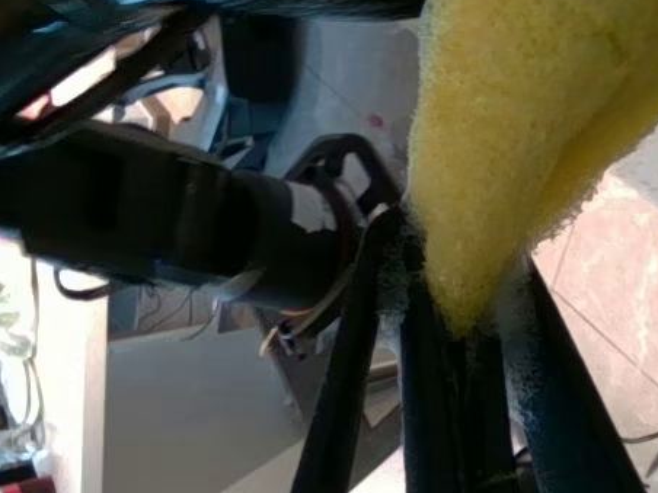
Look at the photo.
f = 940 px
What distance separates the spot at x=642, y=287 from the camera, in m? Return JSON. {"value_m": 1.641}
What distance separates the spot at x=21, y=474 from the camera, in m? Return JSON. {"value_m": 1.961}
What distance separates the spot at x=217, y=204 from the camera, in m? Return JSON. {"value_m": 0.562}
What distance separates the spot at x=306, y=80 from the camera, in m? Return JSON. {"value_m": 2.684}
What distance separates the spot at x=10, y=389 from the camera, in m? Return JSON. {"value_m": 1.899}
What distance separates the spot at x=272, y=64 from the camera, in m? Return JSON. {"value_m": 2.688}
